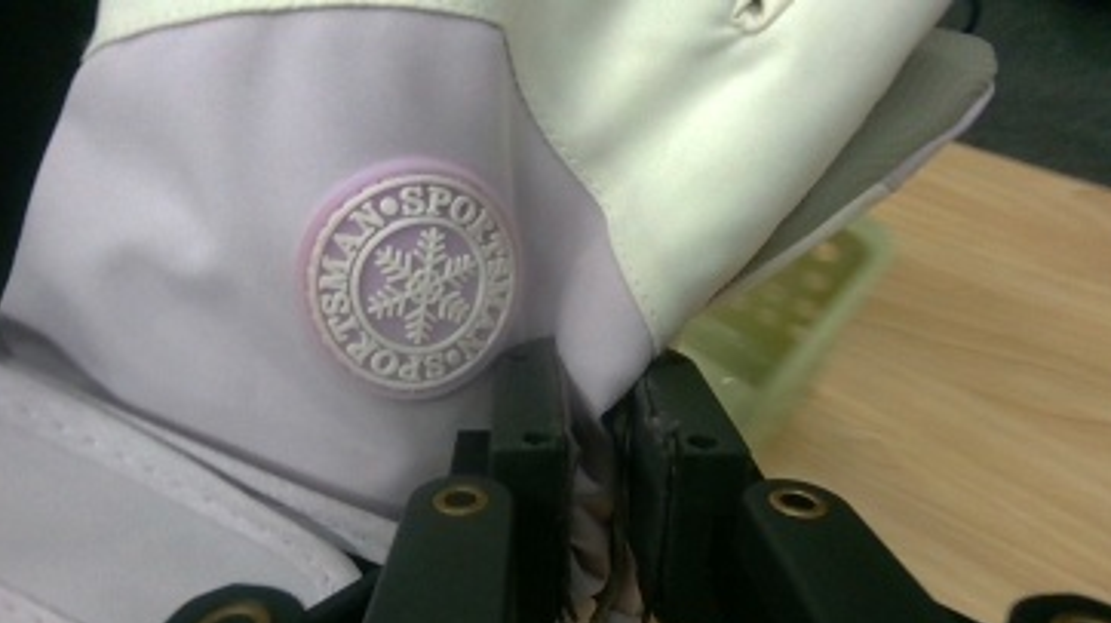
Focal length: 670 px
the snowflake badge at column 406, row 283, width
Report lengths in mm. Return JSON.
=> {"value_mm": 28}
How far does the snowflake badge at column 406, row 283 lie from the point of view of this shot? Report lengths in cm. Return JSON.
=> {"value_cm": 9}
